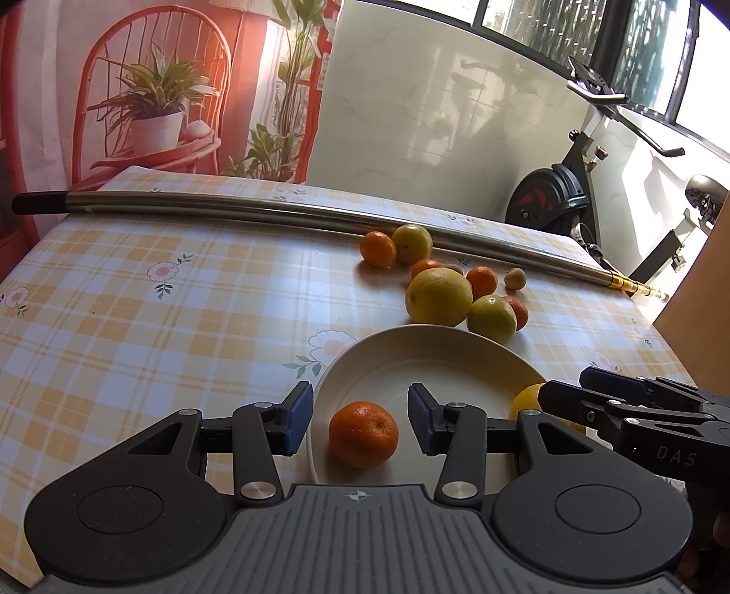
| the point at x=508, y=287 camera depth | 0.39 meters |
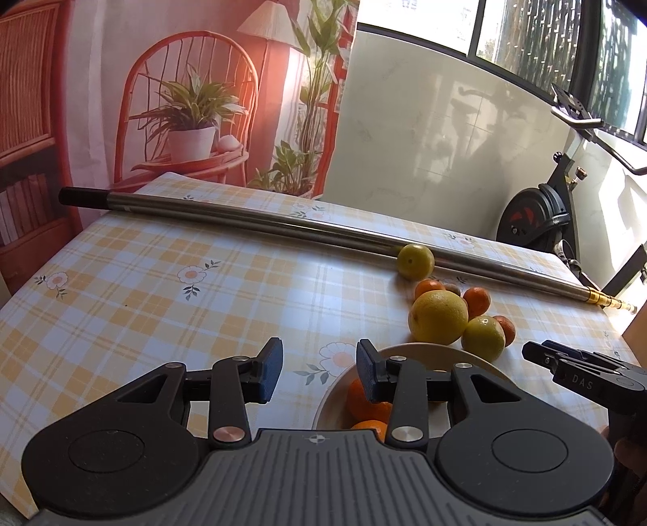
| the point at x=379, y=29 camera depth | 1.08 meters |
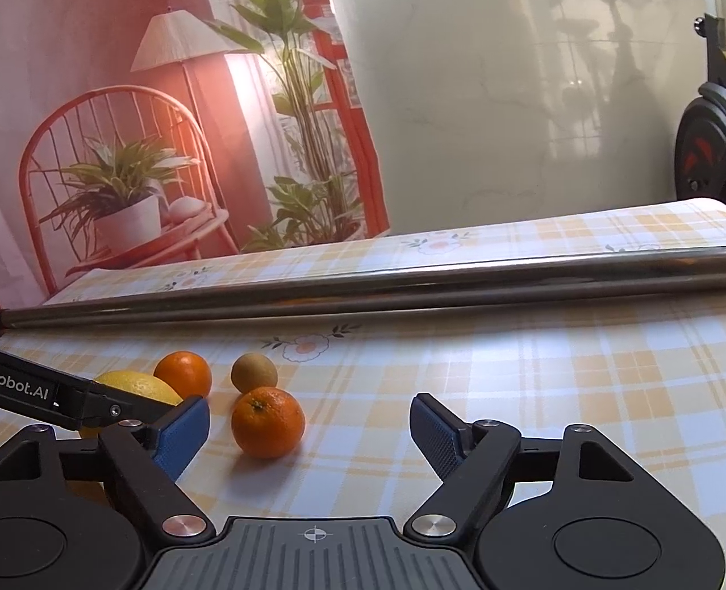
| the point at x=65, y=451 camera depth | 0.07 meters |
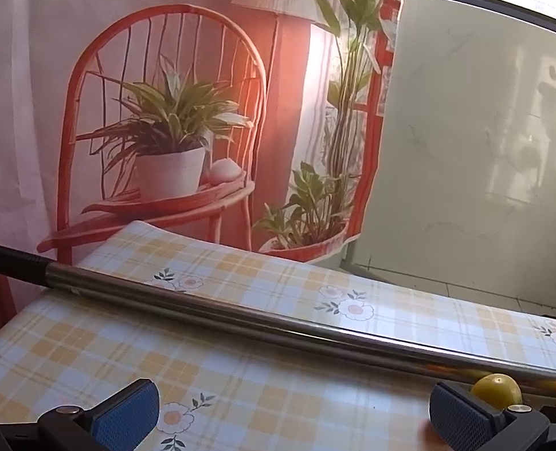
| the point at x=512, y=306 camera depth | 1.39 meters |
